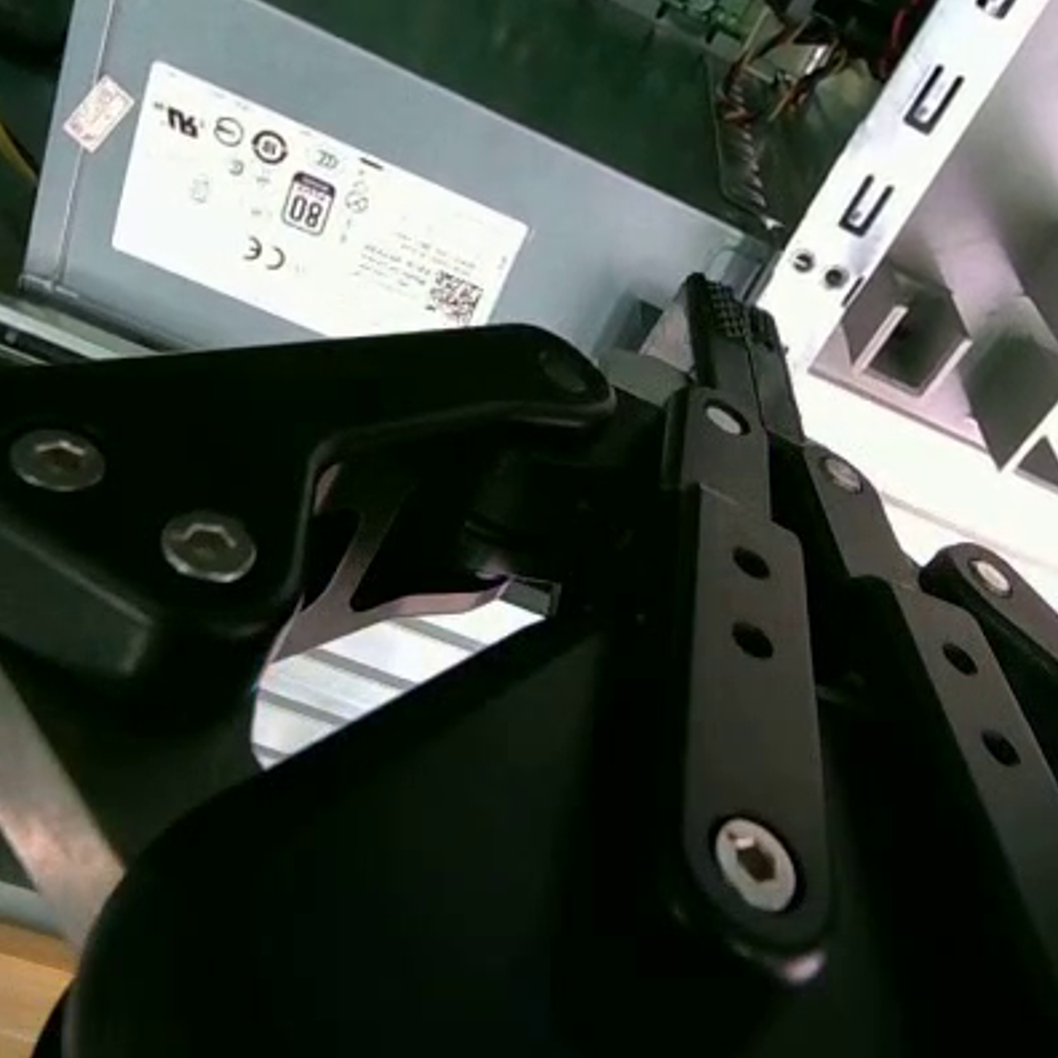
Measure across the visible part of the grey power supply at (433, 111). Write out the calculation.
Actual span ≈ 14.9 cm
Endpoints: (56, 107), (711, 115)
Span in the image = √((711 - 56)² + (115 - 107)²) = 655 px
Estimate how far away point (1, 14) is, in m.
0.34
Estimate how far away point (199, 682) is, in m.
0.07
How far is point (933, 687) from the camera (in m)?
0.09
